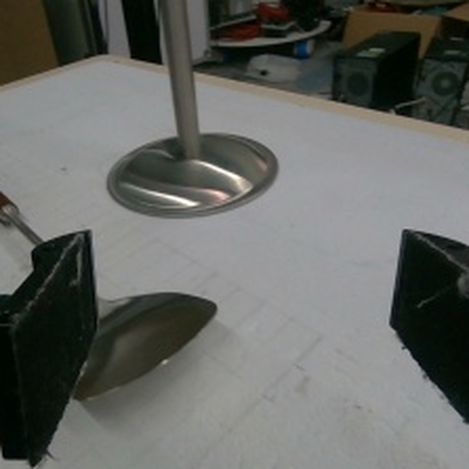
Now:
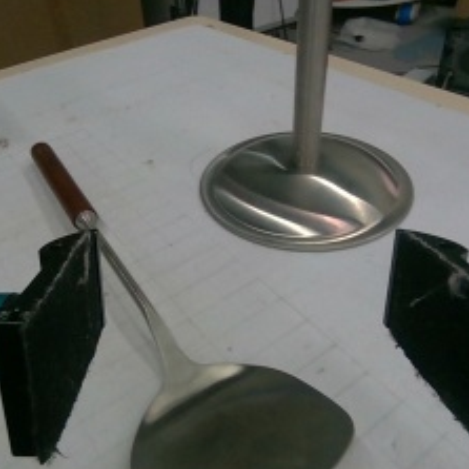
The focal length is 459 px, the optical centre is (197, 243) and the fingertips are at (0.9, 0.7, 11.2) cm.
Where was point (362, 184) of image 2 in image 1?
[236, 162]
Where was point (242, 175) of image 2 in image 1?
[141, 168]
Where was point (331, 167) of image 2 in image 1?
[210, 152]
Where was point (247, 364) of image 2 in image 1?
[145, 293]
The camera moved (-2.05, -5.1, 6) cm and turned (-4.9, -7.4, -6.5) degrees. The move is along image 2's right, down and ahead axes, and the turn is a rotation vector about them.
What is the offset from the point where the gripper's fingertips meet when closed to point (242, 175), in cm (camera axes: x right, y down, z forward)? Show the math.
In image 1: (141, 168)
Lens distortion: small
Corrected for the turn = (141, 168) rotated by (4.9, 7.4, 6.5) degrees = (211, 125)
Parallax in y = 125 - 175 = -50 px
Pixels from centre = 125 - 243 = -118 px
Depth = (focal length * move down - pixels from centre * move ahead) / parallax = (459 * (-5.1) - (-118) * 6) / (-50) = (-2340.9 - (-708)) / (-50) = -1632.9 / (-50) = 32.7 cm
Right of the camera = (x - centre x) * depth / focal length = (242 - 197) * 32.7 / 459 = 3.2 cm
Down from the camera = (y - centre y) * depth / focal length = (175 - 243) * 32.7 / 459 = -4.8 cm
Offset = (right, down, depth) - fingertips = (3.2, -4.8, 32.7) - (0.9, 0.7, 11.2) = (2.3, -5.5, 21.5) cm
Between the fingers? no
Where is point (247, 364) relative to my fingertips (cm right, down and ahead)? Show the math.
In image 1: (145, 293)
Lens distortion: small
Corrected for the turn = (145, 293) rotated by (4.9, 7.4, 6.5) degrees = (201, 251)
Parallax in y = 251 - 364 = -113 px
Pixels from centre = 251 - 243 = 8 px
Depth = (focal length * move down - pixels from centre * move ahead) / parallax = (459 * (-5.1) - 8 * 6) / (-113) = (-2340.9 - 48) / (-113) = -2388.9 / (-113) = 21.1 cm
Right of the camera = (x - centre x) * depth / focal length = (247 - 197) * 21.1 / 459 = 2.3 cm
Down from the camera = (y - centre y) * depth / focal length = (364 - 243) * 21.1 / 459 = 5.6 cm
Offset = (right, down, depth) - fingertips = (2.3, 5.6, 21.1) - (0.9, 0.7, 11.2) = (1.4, 4.9, 9.9) cm
Between the fingers? no
